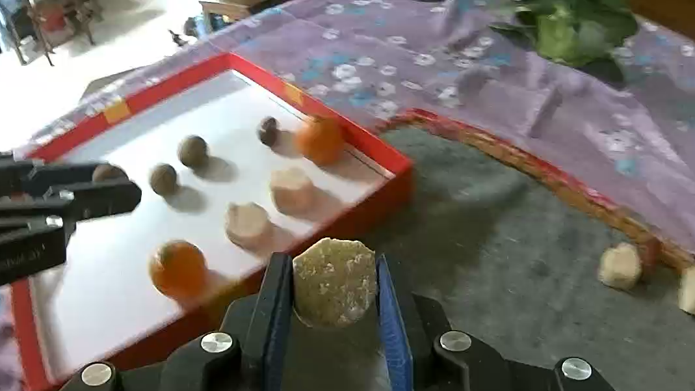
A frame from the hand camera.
From the wrist camera view, can you tell which is longer in reality, the leafy plant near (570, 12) or the pale dried slice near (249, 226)? the leafy plant
Horizontal position check: is the leafy plant right or left of the orange near (177, 270) in the image? right
Pretend the robot grabs the pale round chunk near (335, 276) and brings it to the leafy plant. Does the gripper carry it left or right in the frame? right
In the frame, is the pale dried slice to the right or to the left of the leafy plant? left
depth relative to the camera, the leafy plant vs the pale round chunk: farther or closer? farther
Direction in the image for moving the leafy plant to the orange near (177, 270)? Answer up or down. down
